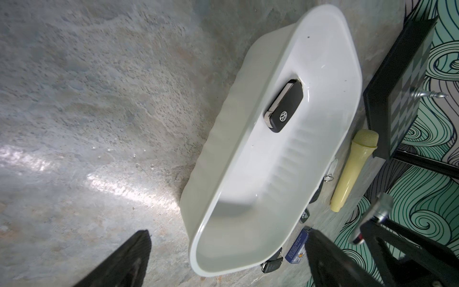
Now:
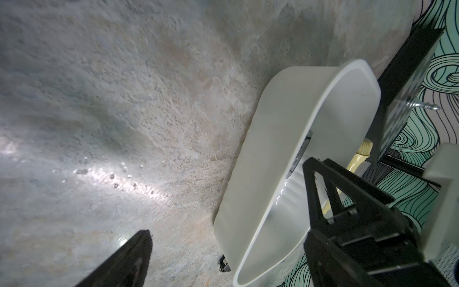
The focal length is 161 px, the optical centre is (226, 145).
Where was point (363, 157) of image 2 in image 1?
[370, 149]
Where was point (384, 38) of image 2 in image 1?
[375, 32]
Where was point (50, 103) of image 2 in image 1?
[91, 94]
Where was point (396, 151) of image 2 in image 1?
[411, 147]
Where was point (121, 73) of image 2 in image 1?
[141, 70]
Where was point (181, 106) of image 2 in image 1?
[188, 97]
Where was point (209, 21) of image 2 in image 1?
[207, 27]
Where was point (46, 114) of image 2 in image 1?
[88, 102]
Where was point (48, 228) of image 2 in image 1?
[85, 198]
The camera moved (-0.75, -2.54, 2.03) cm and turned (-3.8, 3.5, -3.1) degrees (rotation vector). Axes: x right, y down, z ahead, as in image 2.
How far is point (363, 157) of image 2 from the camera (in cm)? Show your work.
Match in image 1: (370, 149)
Lens distortion: small
With the camera's turn undone = (370, 149) rotated by (3.8, -3.5, 3.1) degrees = (353, 146)
Disparity in y = 146 - 157 = -11 px
Pixels from centre = 146 - 145 = 1 px
Depth = (focal length * move down - pixels from centre * move ahead) / disparity = (161 * (-2.54) - 1 * 2.03) / (-11) = (-408.94 - 2.03) / (-11) = -410.97 / (-11) = 37.4 cm
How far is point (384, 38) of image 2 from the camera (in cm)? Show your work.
Match in image 1: (375, 32)
Lens distortion: small, but non-square pixels can throw off triangulation
Depth by eye: about 26.7 cm
